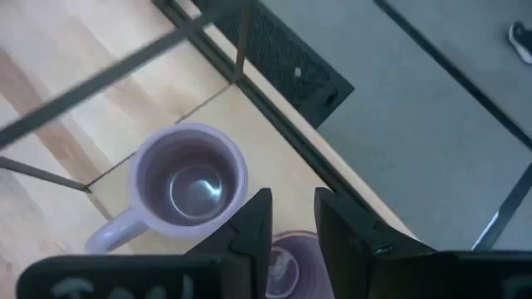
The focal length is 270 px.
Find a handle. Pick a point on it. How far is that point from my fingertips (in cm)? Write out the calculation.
Where the fingertips would meet: at (293, 197), depth ~ 10.9 cm
Handle: at (125, 227), depth ~ 18.4 cm
Forward = object depth - fingertip depth = 18.4 - 10.9 = 7.5 cm
Right of the fingertips ~ -10.8 cm
Down from the fingertips ~ 3.4 cm
Total distance = sqrt(forward**2 + right**2 + down**2) = sqrt(7.5**2 + (-10.8)**2 + 3.4**2) = 13.6 cm
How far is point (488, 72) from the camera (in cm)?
161.8
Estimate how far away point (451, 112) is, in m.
1.49
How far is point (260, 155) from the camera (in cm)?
31.5
